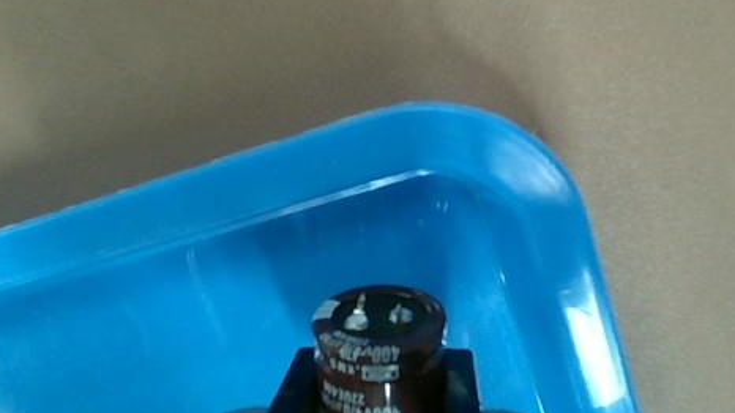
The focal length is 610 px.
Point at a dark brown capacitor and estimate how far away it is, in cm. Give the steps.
Location: (379, 382)
Edge pixels: (320, 403), (443, 403)
Size in the image = 443 - 320 = 123 px
True size ≈ 2.7 cm
Depth = focal length * true size / size in the image = 610 * 2.7 / 123 = 13.4 cm
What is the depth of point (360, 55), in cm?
15.4
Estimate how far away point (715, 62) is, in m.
0.150
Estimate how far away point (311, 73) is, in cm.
15.6
